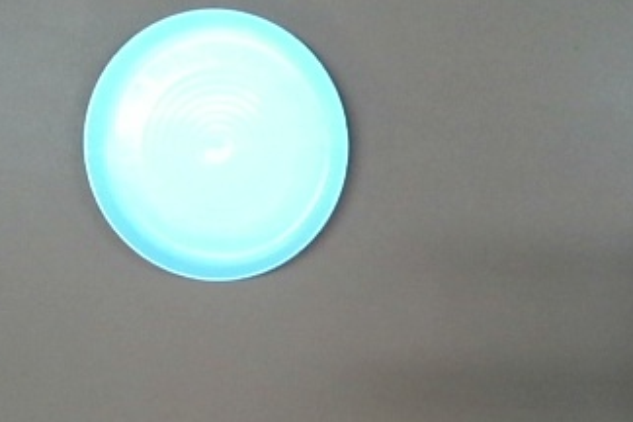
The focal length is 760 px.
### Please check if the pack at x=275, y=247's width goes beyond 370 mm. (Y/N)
Not in view.

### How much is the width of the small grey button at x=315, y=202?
Can't see any small grey button.

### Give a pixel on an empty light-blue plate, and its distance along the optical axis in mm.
x=217, y=143, 543 mm

